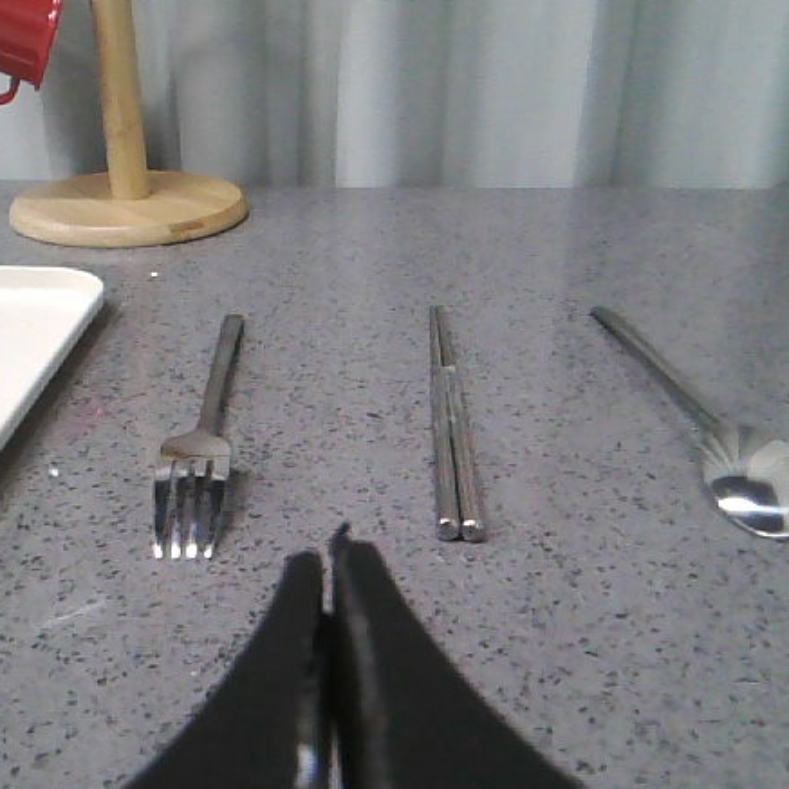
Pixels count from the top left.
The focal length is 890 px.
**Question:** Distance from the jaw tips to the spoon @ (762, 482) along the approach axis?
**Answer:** Roughly 16.0cm

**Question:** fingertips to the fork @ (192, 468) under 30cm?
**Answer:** Yes

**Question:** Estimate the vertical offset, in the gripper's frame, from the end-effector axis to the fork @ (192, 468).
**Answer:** Down 5.7cm

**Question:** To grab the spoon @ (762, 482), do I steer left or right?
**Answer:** Right

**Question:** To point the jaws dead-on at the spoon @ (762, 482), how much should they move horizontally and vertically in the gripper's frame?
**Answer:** Right 13.8cm and down 6.4cm

